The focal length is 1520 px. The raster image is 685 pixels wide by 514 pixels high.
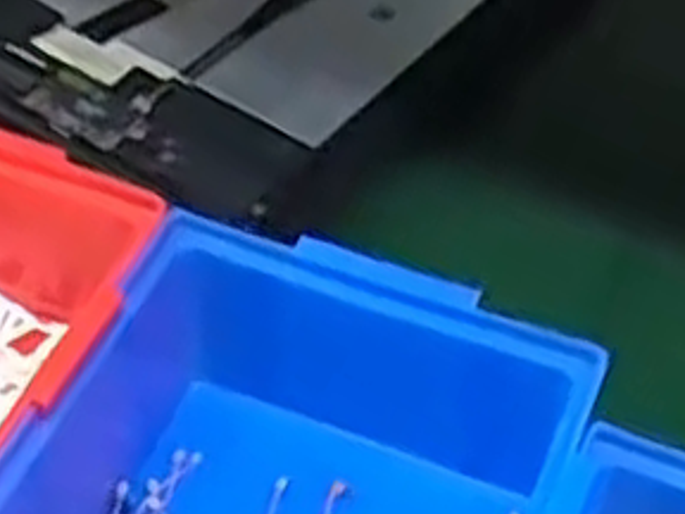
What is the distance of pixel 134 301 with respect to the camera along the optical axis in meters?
0.382

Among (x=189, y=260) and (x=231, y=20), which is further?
(x=231, y=20)

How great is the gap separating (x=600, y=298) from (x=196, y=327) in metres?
0.157

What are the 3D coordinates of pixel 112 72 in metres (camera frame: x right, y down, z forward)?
(-0.077, -0.062, 0.512)

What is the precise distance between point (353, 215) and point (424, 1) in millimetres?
91

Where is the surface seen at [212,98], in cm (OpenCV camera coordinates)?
(-4.3, -5.2, 50.4)

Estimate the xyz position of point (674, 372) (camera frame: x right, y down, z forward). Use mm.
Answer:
(106, 37, 488)

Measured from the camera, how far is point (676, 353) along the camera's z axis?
1.613 ft

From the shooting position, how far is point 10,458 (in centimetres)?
34.7

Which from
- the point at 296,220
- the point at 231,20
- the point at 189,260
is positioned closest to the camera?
the point at 189,260

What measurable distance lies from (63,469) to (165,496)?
0.044m

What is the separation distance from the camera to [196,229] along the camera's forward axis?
0.395 m

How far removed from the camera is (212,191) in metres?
0.475

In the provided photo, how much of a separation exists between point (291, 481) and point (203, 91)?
0.152 meters

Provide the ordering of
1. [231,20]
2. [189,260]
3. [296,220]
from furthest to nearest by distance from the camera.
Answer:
[231,20] → [296,220] → [189,260]

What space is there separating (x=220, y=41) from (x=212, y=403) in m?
0.152

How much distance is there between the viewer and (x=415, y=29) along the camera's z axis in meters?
0.538

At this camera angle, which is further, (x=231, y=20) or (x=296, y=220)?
(x=231, y=20)

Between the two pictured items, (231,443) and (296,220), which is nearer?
(231,443)

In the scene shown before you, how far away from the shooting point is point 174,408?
42.9 centimetres

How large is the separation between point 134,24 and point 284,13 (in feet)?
0.175

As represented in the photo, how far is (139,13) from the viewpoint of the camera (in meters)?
0.538

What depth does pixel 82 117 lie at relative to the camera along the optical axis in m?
0.493
